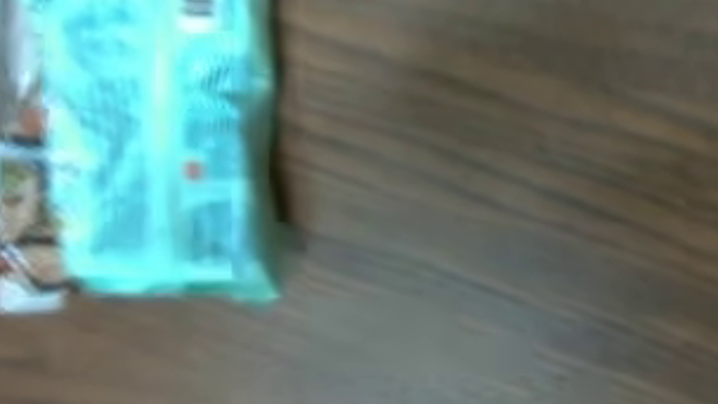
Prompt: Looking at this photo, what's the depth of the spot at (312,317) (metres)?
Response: 0.271 metres

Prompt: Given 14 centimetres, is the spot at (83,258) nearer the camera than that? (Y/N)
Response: N

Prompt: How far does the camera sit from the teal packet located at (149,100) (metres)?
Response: 0.237 metres

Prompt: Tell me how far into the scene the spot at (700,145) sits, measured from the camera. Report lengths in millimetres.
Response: 217 millimetres

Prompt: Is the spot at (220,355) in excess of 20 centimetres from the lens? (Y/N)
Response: Y

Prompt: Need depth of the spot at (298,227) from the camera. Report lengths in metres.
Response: 0.260 metres

